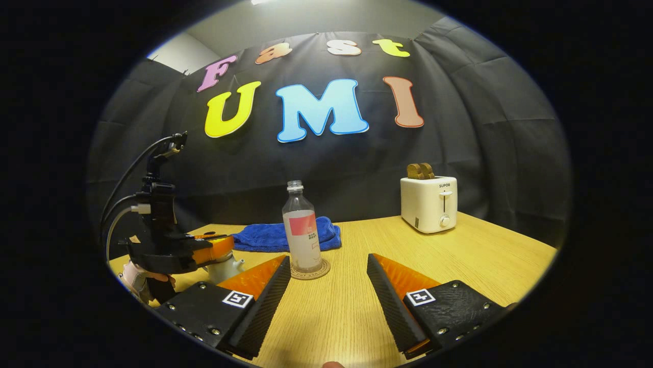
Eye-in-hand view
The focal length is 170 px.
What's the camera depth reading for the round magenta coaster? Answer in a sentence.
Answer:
The camera can't see the round magenta coaster from here.
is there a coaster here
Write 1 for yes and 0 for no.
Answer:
1
